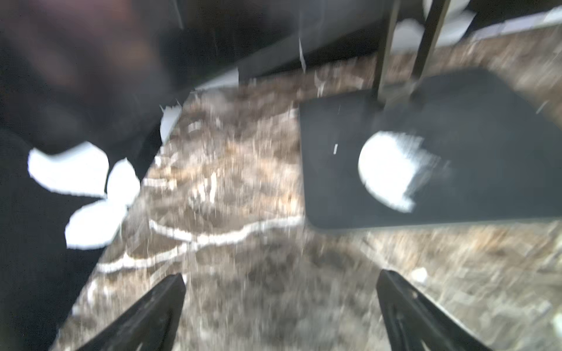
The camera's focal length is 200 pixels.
I'm teleoperating. How do I nudge the gripper in its own frame to get to the black base plate at (498, 144)?
[A] right 0.217 m, then up 0.023 m, then forward 0.120 m
[B] left 0.217 m, then up 0.023 m, then forward 0.120 m
[C] right 0.217 m, then down 0.023 m, then forward 0.120 m
[D] left 0.217 m, then down 0.023 m, then forward 0.120 m
Answer:
A
